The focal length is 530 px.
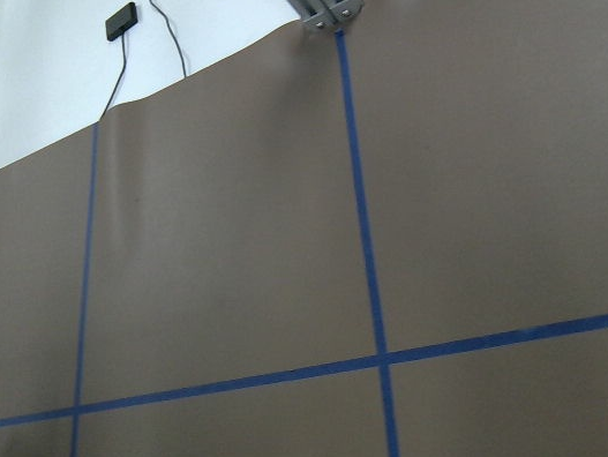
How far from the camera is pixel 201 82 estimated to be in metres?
0.690

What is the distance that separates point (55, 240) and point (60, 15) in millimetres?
625

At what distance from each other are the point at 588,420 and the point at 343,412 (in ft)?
0.656

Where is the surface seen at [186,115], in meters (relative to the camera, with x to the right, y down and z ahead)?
(-0.150, -0.144, 0.690)

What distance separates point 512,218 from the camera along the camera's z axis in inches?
17.43

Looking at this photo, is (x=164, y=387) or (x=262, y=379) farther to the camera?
(x=164, y=387)

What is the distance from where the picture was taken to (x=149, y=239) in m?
0.666

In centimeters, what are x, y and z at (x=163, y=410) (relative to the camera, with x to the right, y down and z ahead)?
(-15.2, 19.7, 58.4)

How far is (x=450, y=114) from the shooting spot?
49.8 centimetres

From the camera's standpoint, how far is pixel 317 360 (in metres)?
0.503

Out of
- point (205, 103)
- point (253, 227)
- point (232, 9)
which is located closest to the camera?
point (253, 227)

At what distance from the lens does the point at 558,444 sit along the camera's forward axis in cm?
38.3

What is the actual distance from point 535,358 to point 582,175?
152 mm

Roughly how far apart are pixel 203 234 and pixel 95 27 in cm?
66.8

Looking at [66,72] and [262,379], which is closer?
[262,379]

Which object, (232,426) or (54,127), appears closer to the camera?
(232,426)

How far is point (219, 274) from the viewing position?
23.32 inches

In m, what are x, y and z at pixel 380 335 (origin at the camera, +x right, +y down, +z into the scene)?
(0.069, 0.096, 0.477)

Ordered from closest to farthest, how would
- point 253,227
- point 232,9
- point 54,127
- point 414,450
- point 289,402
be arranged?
point 414,450 < point 289,402 < point 253,227 < point 232,9 < point 54,127

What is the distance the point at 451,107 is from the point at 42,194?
618mm

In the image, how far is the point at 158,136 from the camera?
27.84 inches

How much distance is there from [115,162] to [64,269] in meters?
0.161

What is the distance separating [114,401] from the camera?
0.625 metres
